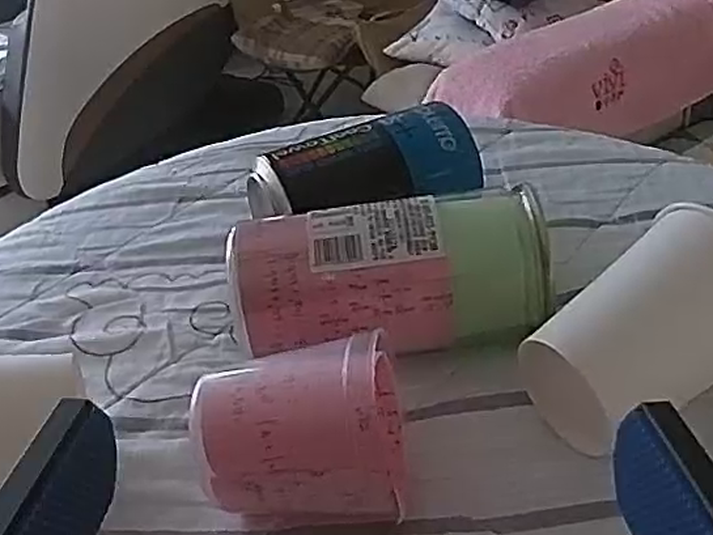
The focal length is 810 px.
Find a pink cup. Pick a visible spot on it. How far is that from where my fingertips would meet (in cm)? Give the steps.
Where the fingertips would meet: pixel (368, 429), depth ≈ 12.9 cm
Pink cup: pixel (298, 433), depth ≈ 25.1 cm
Ahead = object depth − fingertip depth = 25.1 − 12.9 = 12.2 cm
Right of the fingertips ≈ -2.1 cm
Down from the fingertips ≈ 3.6 cm
Total distance = √(ahead² + right² + down²) = √(12.2² + (-2.1)² + 3.6²) = 12.9 cm
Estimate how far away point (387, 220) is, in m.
0.332
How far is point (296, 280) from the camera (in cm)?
32.1
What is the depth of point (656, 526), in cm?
9.8
